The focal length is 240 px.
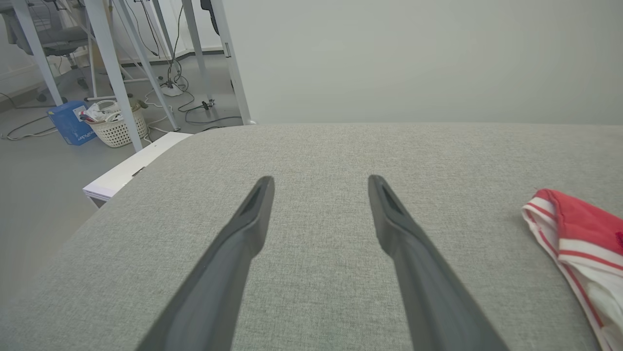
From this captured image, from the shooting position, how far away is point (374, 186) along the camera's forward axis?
9.7 centimetres

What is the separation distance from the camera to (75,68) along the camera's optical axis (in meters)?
2.040

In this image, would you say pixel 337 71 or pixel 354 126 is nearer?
pixel 354 126

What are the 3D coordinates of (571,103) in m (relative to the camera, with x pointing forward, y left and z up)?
(0.512, -0.591, 0.143)

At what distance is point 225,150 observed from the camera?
35.9cm

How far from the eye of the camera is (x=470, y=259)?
0.597 feet

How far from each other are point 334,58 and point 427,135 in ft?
1.062

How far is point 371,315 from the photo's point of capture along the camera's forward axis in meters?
0.161

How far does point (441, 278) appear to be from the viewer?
0.061 m

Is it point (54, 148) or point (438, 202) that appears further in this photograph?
point (54, 148)

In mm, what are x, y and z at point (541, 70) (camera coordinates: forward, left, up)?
(488, -492, 205)

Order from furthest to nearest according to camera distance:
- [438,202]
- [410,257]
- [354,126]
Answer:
[354,126] > [438,202] > [410,257]

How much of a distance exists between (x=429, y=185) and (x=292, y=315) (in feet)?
0.598

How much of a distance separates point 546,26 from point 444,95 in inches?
8.55

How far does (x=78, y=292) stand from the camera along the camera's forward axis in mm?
195

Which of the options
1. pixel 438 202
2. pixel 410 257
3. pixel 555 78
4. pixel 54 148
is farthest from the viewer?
pixel 54 148

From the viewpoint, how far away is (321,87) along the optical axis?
24.00 inches

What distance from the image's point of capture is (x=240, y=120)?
134.3cm

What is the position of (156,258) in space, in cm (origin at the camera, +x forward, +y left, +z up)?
(21.5, 14.4, -8.5)

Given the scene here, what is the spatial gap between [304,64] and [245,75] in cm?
16.9

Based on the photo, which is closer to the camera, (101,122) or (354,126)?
(354,126)

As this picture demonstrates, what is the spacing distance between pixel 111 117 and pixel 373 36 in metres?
1.271

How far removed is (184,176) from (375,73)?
0.468 m
